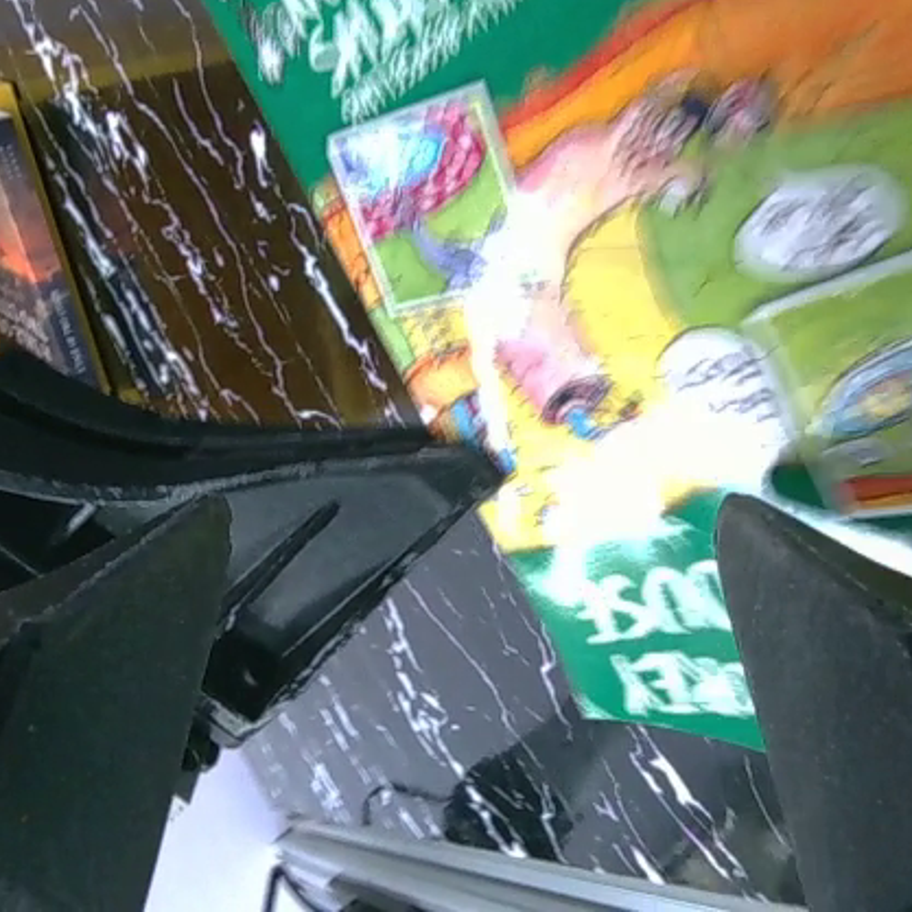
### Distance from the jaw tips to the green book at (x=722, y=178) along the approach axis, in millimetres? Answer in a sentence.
Counting only the direction the gripper points, the green book at (x=722, y=178) is ahead of the jaw tips by 35mm.

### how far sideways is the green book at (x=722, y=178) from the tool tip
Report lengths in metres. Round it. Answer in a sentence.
Taken left-right from the claw, the green book at (x=722, y=178) is located 0.04m right.

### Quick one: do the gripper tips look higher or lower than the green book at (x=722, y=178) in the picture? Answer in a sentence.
The gripper tips are lower in the picture.

